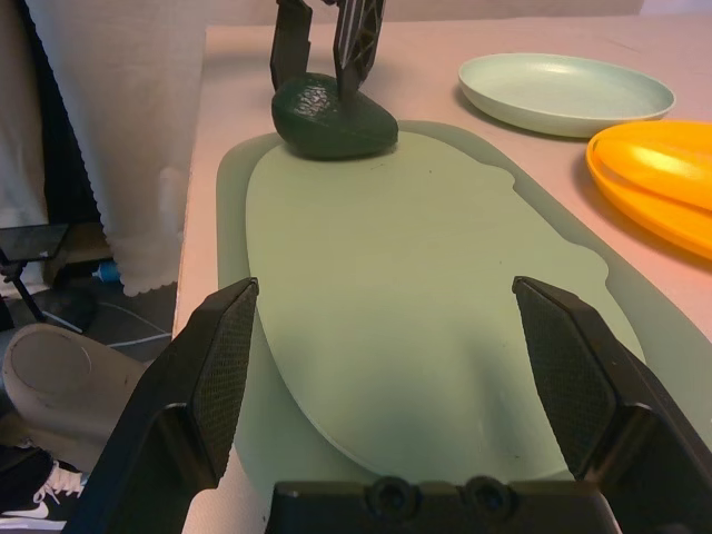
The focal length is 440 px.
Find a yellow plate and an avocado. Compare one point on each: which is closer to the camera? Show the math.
Yellow plate: at (683, 223), depth ≈ 26.3 cm
Avocado: at (323, 127), depth ≈ 30.4 cm
Comparison: 26.3 < 30.4
Closer to the camera: yellow plate
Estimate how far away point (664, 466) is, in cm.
7.1
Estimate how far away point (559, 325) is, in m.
0.100
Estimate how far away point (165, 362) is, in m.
0.090
